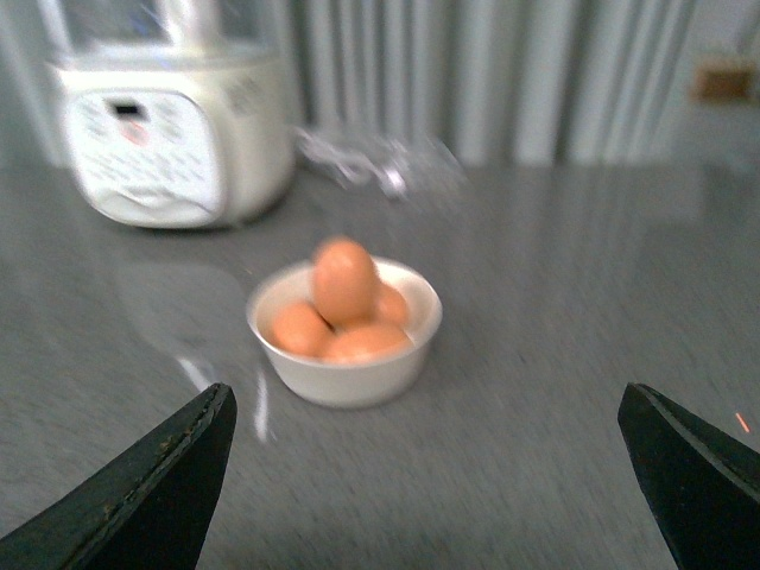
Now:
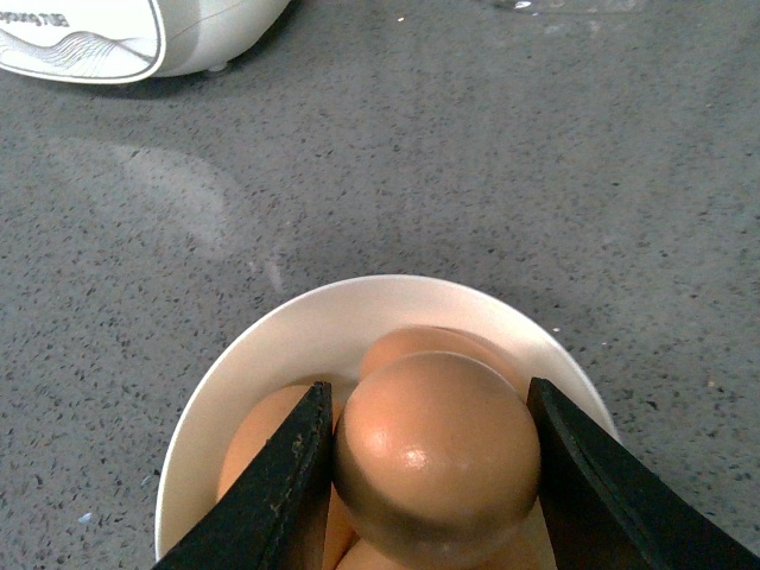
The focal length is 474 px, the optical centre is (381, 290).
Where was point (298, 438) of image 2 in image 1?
on the gripper
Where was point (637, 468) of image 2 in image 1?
on the gripper
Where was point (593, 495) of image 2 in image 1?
on the gripper
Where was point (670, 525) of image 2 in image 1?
on the gripper
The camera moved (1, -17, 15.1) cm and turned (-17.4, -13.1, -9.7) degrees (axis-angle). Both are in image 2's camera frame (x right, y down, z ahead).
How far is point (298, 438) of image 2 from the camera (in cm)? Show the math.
In image 1: it moves with the camera, so can't triangulate
Depth ≈ 7.8 cm
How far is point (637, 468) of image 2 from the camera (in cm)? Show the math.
In image 1: it moves with the camera, so can't triangulate
Depth ≈ 7.2 cm
